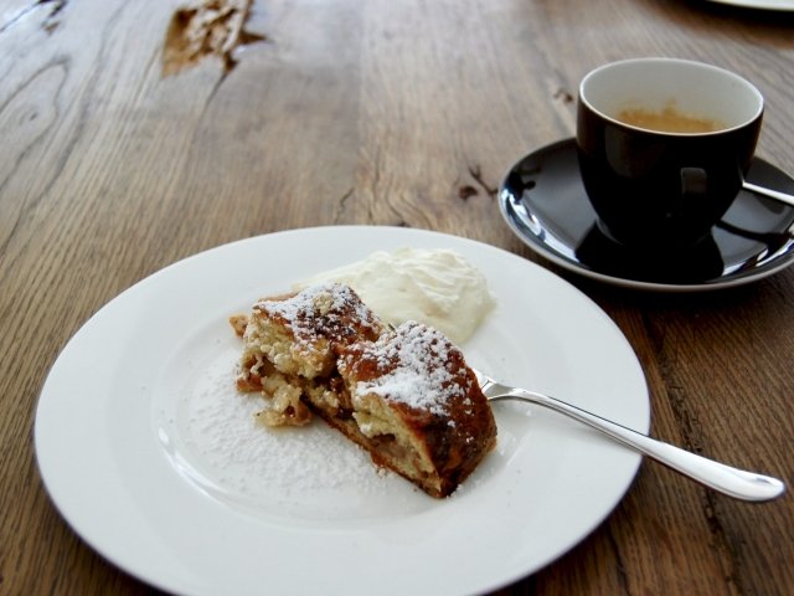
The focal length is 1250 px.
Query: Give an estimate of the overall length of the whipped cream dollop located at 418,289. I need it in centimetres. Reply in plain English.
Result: My estimate is 8.6 cm.
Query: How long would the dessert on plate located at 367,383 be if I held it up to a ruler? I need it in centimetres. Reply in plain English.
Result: Around 11.2 cm long.
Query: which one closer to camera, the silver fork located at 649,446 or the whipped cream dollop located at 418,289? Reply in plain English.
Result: It's the silver fork.
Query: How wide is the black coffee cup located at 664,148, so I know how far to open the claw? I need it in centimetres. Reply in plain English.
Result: Maybe 8.8 cm.
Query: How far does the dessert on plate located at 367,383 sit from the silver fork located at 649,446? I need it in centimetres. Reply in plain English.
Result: Around 10.8 cm, point to point.
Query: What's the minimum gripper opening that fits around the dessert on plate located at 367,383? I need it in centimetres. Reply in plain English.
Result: Roughly 4.9 cm.
